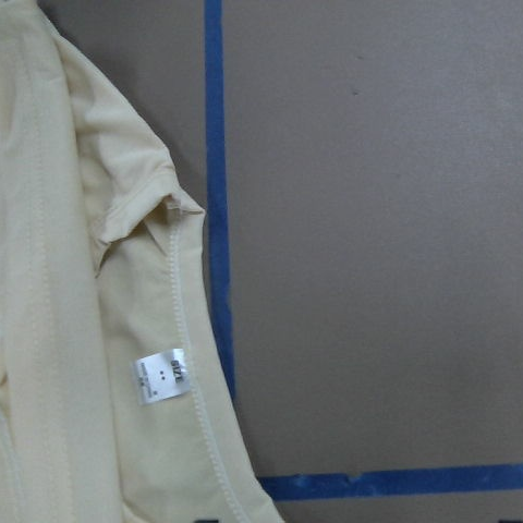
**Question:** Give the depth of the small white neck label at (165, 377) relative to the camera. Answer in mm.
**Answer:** 230 mm.

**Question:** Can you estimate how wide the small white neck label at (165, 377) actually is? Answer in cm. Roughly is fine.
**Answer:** 2 cm.

